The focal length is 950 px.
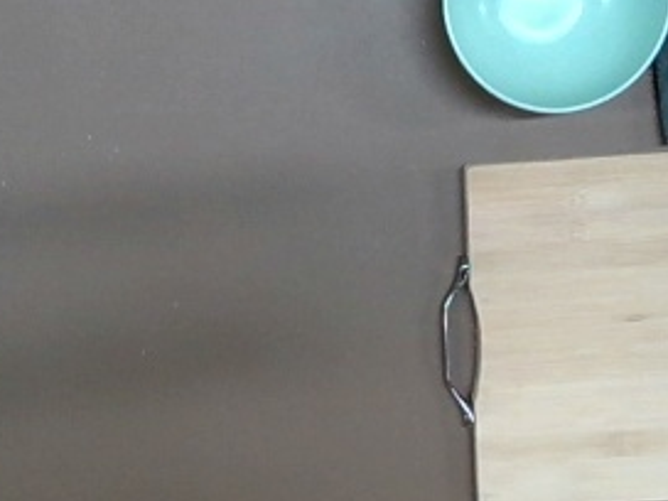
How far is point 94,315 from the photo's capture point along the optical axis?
2.061ft

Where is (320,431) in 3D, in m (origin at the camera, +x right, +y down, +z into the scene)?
(-0.009, 0.122, 0.643)

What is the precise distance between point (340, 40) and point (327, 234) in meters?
0.124

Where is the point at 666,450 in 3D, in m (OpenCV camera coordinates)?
(0.223, 0.134, 0.639)

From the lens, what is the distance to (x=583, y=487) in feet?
2.115

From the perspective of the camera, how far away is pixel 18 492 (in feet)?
2.139

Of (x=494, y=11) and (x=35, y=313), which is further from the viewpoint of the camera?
(x=35, y=313)

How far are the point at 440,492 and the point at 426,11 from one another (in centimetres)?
32.0

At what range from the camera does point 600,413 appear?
635 mm

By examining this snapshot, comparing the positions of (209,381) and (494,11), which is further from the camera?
(209,381)

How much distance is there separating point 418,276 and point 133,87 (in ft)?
0.721

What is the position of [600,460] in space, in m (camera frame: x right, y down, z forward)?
(0.179, 0.141, 0.641)

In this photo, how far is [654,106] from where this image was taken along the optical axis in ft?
1.988

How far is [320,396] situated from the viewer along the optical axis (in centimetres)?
63.9

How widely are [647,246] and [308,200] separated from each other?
8.66 inches

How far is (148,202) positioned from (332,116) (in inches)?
5.16

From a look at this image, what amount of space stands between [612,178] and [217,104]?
0.837 feet

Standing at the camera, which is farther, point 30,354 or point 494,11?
point 30,354

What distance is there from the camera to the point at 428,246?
0.620 meters

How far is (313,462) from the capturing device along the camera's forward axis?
0.648 meters

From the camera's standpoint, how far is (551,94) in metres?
0.575
